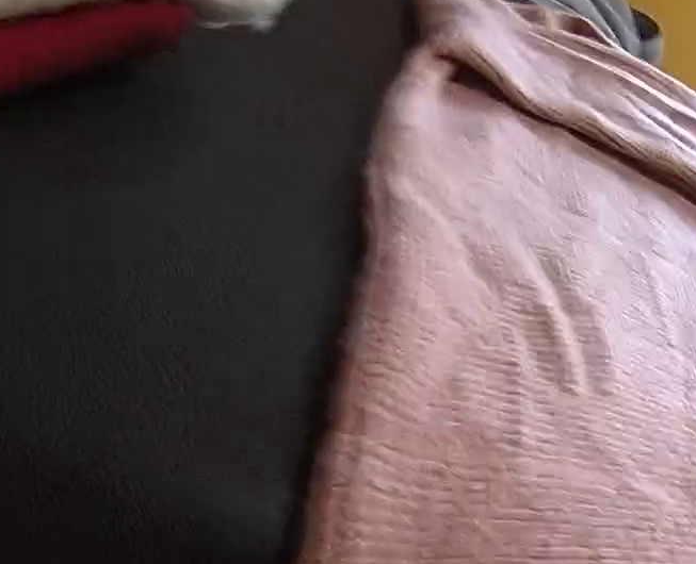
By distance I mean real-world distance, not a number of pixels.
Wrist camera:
* **Distance (the spot at x=216, y=529, the spot at x=609, y=301):** 14.8 centimeters
* **range the spot at x=690, y=443 to the spot at x=674, y=10:** 99.0 centimeters
* **straight-line distance the spot at x=406, y=536 to the spot at x=534, y=262:** 10.9 centimeters
* **range offset the spot at x=690, y=443 behind the spot at x=406, y=536:** 5.0 centimeters
* **nearer the camera, the spot at x=609, y=301 or the spot at x=607, y=411:** the spot at x=607, y=411
* **the spot at x=674, y=10 distance to camera:** 91.9 centimeters
